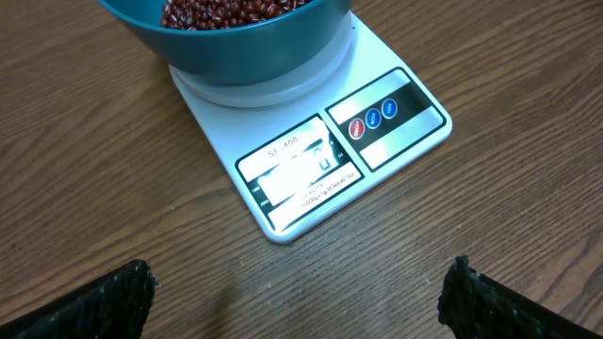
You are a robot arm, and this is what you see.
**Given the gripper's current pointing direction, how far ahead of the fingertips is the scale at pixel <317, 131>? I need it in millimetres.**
around 131 millimetres

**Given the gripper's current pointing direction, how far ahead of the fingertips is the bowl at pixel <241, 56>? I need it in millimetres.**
around 99 millimetres

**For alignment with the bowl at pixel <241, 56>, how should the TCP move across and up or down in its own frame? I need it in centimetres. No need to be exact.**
3 centimetres left; 6 centimetres up

